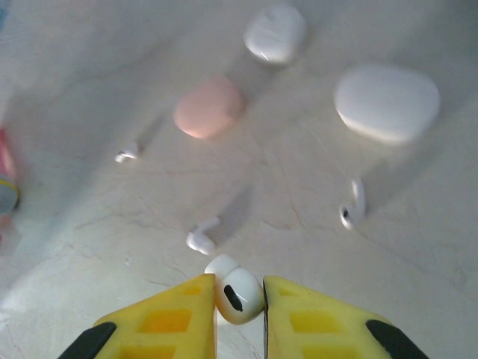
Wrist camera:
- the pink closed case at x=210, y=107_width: 5.9cm
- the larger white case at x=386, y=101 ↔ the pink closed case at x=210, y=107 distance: 12.9cm
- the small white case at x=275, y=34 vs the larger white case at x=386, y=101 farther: the small white case
